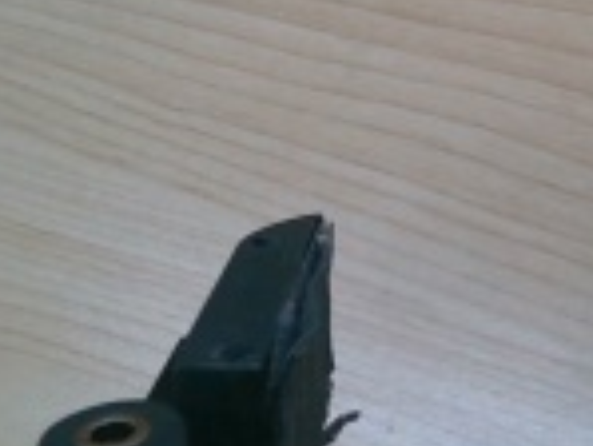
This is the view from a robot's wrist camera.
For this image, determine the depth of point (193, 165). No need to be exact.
20 cm

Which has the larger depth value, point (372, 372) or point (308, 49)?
Point (308, 49)

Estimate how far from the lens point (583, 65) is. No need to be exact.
19 cm

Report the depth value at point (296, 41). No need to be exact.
22 cm

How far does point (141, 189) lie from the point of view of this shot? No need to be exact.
20 cm

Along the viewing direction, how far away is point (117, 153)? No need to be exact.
21 cm

